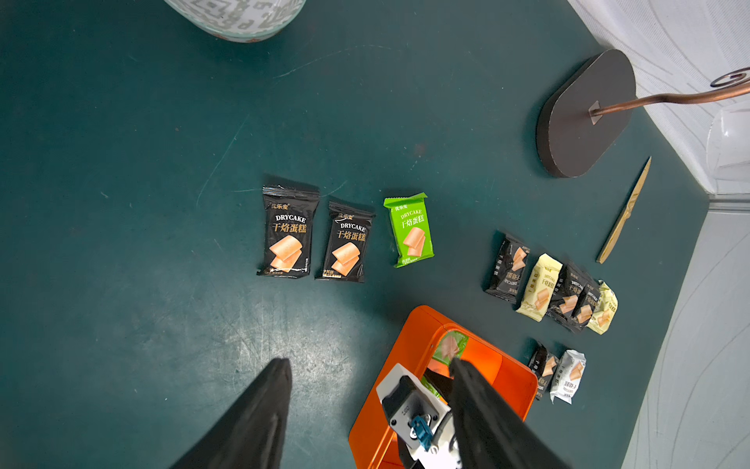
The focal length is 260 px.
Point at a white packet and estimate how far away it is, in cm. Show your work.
Location: (568, 376)
Edge pixels: (559, 398), (578, 351)
Size in pixels = √((578 - 559)² + (398 - 351)²) = 51 px
Actual size ≈ 7.8 cm
Distance from the camera = focal length · actual size / size in pixels = 260 · 7.8 / 51 = 39.8 cm
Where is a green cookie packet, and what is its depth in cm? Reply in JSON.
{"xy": [449, 346], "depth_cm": 32.6}
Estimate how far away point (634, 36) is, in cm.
38.2
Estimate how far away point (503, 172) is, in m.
0.352
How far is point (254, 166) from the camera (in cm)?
24.4
